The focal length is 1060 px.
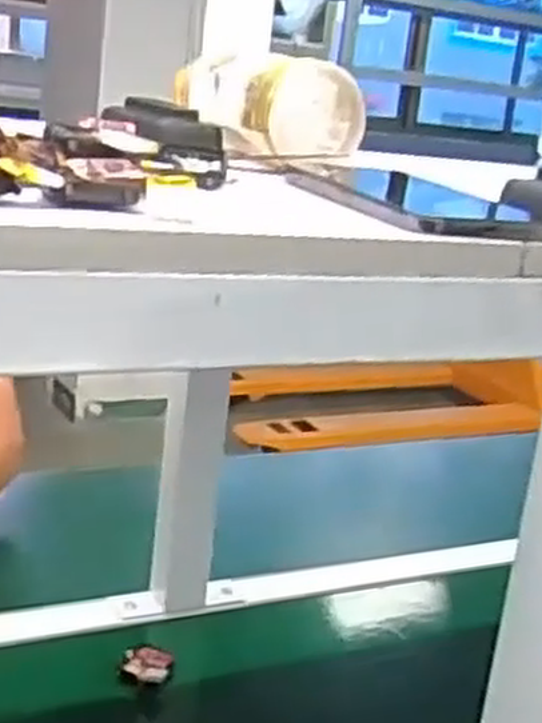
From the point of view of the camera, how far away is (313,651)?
92.3cm

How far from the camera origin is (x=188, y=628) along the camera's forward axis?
3.064 ft

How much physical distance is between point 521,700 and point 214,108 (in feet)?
1.301

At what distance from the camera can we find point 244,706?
95.9cm

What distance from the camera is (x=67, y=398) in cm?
280.9

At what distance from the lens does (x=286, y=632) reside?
3.056 ft

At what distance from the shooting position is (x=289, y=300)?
43.4cm

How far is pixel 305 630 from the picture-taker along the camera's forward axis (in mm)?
928

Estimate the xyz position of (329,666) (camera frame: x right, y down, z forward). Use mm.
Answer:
(51, 265, 916)

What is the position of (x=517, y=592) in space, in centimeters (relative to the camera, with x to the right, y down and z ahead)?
(12.3, 11.6, 52.4)

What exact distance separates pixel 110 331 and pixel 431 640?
55.8 cm

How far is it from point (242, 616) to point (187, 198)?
591 mm

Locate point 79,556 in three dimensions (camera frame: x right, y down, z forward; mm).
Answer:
(-318, 326, 1768)

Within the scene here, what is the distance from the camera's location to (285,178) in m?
0.576

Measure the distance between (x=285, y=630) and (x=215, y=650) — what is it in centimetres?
6.3

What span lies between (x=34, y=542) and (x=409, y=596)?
3.028 feet

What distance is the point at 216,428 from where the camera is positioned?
2.867 feet

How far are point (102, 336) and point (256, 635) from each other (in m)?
0.582
